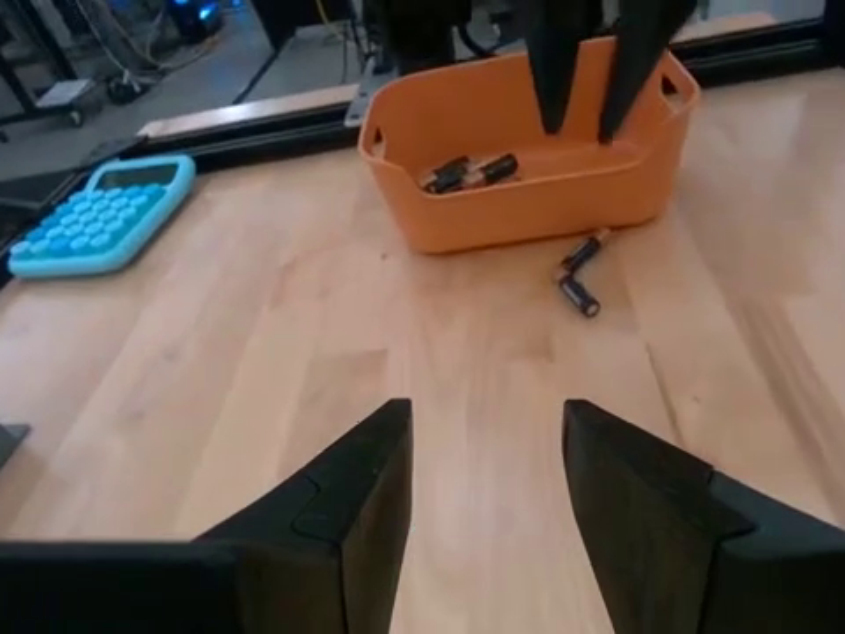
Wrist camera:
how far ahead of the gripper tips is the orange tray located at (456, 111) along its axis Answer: 36.0 cm
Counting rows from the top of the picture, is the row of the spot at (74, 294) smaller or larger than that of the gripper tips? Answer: smaller
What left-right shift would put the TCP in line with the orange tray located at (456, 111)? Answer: 0.5 cm to the left
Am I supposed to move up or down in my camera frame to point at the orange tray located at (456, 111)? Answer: up
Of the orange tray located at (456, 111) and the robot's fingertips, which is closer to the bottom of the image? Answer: the robot's fingertips
